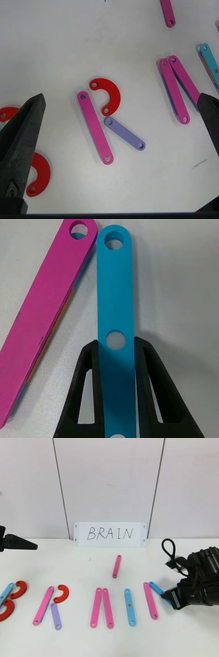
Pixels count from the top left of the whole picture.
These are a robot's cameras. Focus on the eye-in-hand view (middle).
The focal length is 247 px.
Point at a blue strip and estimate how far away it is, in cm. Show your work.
Pixel: (116, 333)
Edges: (98, 344), (133, 343)
Apparent size = sqrt((133 - 98)^2 + (344 - 343)^2) = 35 px
Actual size: about 1.7 cm
Depth = focal length * actual size / apparent size = 247 * 1.7 / 35 = 12.0 cm
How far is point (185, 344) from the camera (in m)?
0.132
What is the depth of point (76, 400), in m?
0.100
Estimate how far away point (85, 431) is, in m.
0.083
